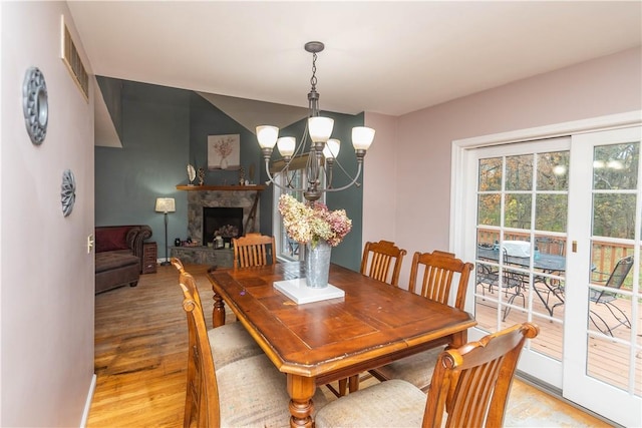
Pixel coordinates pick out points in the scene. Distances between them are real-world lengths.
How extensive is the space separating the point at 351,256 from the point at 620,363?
228 centimetres

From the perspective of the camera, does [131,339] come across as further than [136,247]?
No

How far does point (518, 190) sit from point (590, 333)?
109 centimetres

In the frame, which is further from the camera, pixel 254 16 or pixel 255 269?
pixel 255 269

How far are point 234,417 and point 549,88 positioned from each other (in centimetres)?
279

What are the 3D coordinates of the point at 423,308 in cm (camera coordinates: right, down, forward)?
(55, 50, 173)

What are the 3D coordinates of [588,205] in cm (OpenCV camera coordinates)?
(177, -5, 214)

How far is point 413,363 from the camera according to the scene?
172cm

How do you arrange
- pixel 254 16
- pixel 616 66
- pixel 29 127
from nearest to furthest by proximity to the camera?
pixel 29 127 < pixel 254 16 < pixel 616 66

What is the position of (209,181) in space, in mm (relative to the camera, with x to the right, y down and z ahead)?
(-2369, -680, 6855)

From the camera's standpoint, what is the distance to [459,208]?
9.69 feet

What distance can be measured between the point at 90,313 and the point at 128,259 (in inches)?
112

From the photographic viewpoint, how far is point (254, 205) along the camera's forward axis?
639 cm

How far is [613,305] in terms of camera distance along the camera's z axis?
6.84ft

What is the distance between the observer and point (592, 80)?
209 cm

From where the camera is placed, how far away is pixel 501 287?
273 centimetres

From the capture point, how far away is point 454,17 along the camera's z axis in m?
1.64

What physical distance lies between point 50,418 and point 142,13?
1.85 meters

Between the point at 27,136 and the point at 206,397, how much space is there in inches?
43.1

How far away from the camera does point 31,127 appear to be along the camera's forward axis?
1.02 m

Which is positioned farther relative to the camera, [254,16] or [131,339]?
[131,339]

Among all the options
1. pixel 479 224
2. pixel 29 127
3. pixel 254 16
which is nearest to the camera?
pixel 29 127

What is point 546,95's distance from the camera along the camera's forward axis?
2.31 meters
